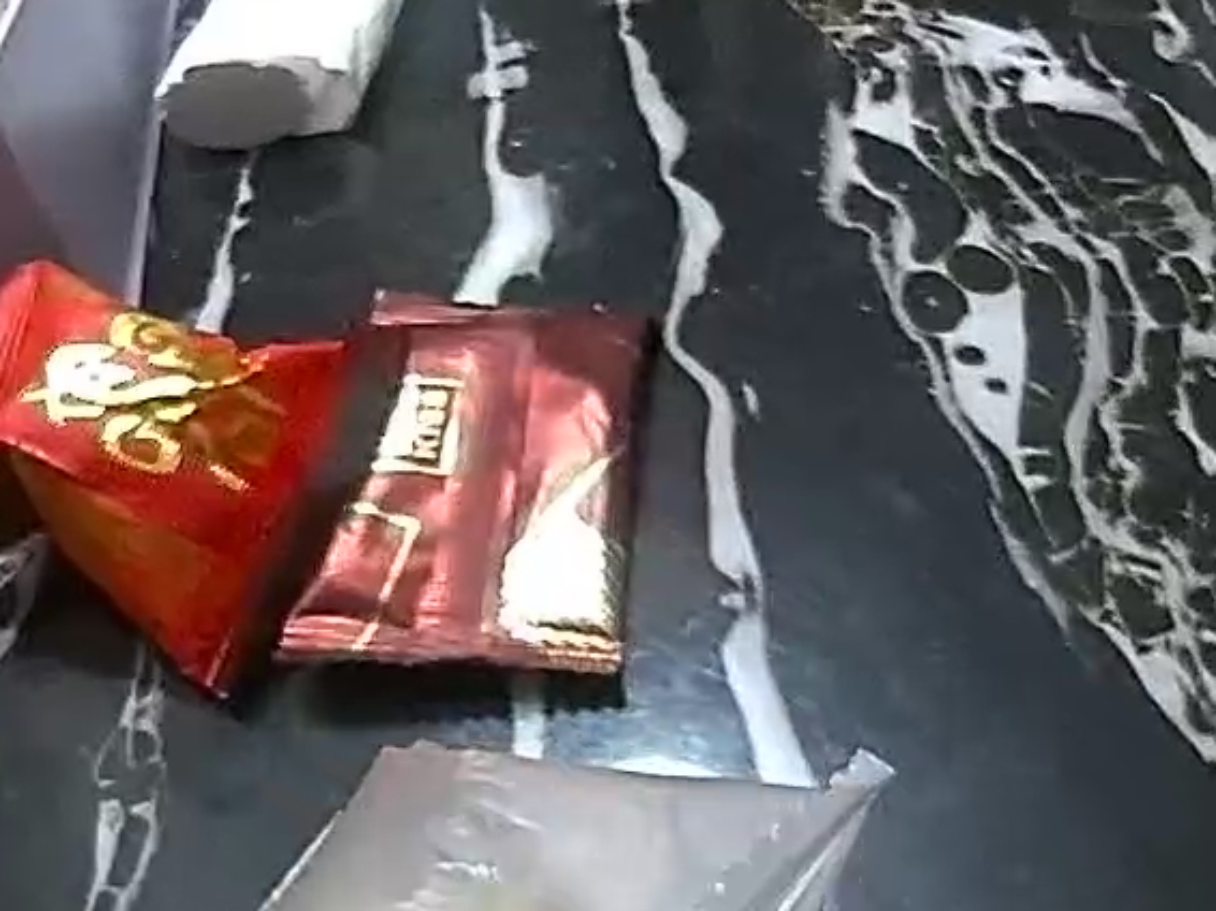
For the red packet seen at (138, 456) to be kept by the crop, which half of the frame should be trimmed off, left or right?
right
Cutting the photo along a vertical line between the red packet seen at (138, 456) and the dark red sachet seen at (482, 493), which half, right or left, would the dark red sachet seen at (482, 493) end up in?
right
